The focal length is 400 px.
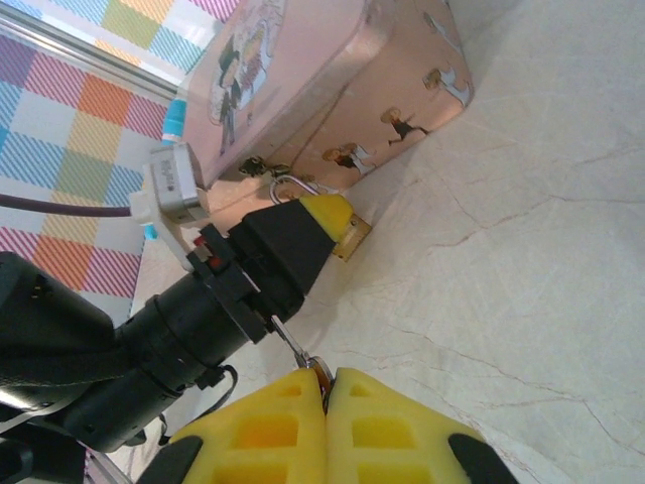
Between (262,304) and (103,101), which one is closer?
(262,304)

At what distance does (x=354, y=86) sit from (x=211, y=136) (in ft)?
0.48

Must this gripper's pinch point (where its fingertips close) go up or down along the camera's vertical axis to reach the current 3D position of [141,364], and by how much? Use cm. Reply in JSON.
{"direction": "down", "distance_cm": 2.8}

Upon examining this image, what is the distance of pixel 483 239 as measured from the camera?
202mm

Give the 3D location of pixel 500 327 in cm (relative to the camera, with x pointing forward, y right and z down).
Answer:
(18.4, 8.5, 3.9)

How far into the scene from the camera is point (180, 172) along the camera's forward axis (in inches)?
9.19

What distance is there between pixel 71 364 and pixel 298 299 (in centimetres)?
11.6

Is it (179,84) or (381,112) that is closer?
(381,112)

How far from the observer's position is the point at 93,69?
0.81m

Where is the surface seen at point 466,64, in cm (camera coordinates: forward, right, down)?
(23.4, 8.8, -10.7)

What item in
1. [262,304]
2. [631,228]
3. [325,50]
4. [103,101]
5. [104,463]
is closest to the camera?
[631,228]

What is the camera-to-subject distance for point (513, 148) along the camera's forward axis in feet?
0.66

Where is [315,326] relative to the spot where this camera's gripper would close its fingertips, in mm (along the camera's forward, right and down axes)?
(197, -3, 25)

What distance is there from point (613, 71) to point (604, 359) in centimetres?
12.4

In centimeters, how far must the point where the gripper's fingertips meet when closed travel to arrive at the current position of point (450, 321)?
13.1

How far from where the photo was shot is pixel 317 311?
0.957 feet

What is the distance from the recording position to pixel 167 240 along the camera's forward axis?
22.3 centimetres

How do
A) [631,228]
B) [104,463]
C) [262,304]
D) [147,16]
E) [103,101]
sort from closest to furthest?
[631,228] < [262,304] < [104,463] < [147,16] < [103,101]

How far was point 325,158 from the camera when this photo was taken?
0.26 meters

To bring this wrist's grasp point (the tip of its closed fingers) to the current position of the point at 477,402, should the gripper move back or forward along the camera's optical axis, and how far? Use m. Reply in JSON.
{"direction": "forward", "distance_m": 0.091}

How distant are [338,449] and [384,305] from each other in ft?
0.61

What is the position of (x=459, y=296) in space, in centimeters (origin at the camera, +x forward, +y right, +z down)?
(20.4, 7.3, 2.8)

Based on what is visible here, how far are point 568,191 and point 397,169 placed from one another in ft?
0.36

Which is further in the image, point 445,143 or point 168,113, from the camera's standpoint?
point 168,113

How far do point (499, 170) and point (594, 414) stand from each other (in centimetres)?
11.7

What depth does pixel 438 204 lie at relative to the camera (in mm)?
229

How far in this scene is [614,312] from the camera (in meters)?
0.15
